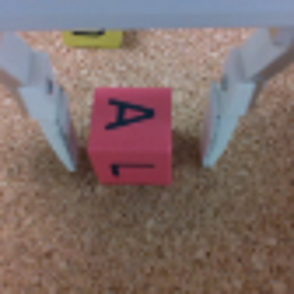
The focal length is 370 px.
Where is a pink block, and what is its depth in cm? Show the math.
Pixel: (131, 141)
Opposite edges: (92, 136), (169, 136)
Size in the image = 169 - 92 = 77 px
Actual size ≈ 3.4 cm
Depth = focal length * actual size / size in the image = 370 * 3.4 / 77 = 16.3 cm
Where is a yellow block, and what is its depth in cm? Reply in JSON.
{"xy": [92, 40], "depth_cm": 22.4}
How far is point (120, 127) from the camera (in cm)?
16.2
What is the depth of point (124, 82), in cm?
21.6
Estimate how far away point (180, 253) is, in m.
0.163
